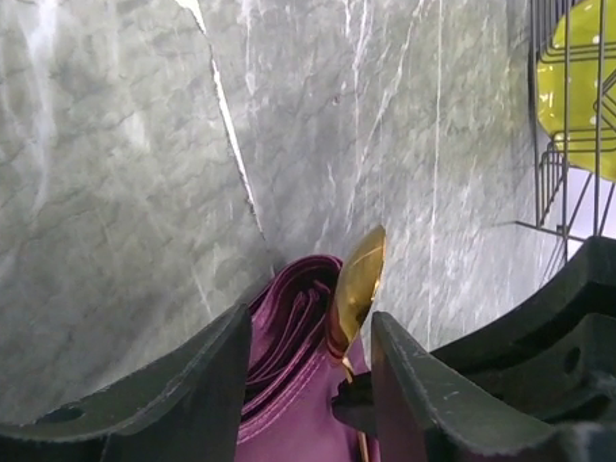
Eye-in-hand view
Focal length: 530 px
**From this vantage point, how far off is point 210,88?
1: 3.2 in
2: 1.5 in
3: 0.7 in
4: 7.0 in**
4

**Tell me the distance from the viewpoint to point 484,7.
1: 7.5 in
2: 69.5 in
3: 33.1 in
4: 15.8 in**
4

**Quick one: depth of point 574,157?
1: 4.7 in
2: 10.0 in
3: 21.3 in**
3

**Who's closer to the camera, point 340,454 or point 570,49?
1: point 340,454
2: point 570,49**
1

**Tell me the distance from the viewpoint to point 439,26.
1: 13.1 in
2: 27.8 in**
1

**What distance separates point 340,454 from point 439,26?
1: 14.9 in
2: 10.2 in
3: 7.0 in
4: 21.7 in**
2

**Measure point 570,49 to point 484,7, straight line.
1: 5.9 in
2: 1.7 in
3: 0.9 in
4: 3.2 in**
1

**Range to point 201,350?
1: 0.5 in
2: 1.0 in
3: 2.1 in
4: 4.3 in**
4

